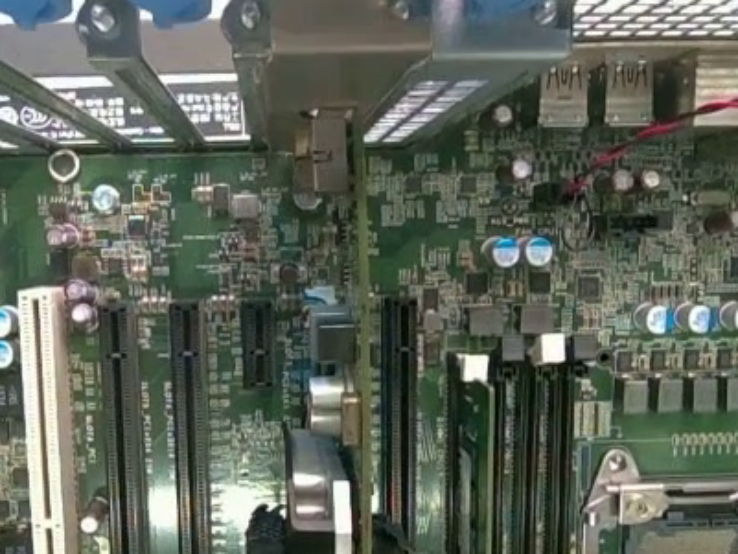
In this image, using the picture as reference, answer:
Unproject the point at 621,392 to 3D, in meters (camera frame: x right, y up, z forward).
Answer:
(0.075, -0.035, 0.226)

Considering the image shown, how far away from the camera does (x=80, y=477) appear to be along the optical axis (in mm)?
206

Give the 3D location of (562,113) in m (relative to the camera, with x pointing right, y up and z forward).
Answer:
(0.051, 0.044, 0.204)

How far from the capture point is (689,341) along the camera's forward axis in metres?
0.23

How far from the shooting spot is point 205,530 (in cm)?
21.2

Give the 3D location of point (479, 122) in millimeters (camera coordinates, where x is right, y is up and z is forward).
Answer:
(31, 44, 215)

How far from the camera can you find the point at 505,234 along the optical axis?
0.721ft

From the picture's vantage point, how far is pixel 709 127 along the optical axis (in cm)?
19.9

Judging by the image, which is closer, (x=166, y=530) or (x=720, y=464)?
(x=166, y=530)

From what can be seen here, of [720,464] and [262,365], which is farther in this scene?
[720,464]

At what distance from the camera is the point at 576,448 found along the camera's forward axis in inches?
8.88

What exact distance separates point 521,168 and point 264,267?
78 mm

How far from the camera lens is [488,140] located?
0.711ft

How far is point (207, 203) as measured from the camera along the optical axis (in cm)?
20.8

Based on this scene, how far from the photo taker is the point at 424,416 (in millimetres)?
219

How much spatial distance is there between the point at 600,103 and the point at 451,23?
0.12 meters

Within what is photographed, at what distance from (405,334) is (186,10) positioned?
13.6 cm

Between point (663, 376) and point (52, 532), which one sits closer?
point (52, 532)

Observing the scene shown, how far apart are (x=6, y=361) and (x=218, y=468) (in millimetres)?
69

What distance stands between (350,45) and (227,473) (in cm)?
14.8

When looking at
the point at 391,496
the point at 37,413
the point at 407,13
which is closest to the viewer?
the point at 407,13

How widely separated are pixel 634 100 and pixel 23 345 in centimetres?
17.9

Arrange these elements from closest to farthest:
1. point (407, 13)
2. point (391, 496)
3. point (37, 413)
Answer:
1. point (407, 13)
2. point (37, 413)
3. point (391, 496)
